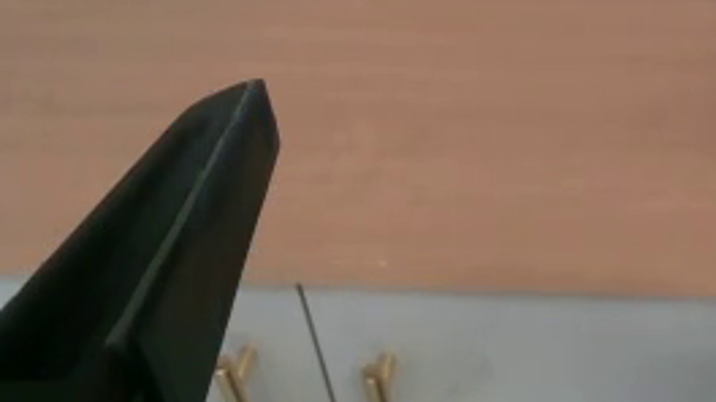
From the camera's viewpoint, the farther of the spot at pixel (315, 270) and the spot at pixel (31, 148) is the spot at pixel (31, 148).
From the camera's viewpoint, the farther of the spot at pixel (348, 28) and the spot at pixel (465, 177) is the spot at pixel (348, 28).
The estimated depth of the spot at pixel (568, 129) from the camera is 468 mm.
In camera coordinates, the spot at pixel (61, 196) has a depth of 490 mm.
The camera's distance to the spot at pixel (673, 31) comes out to 522 mm.
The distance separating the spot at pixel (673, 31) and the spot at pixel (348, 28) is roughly 208 mm.
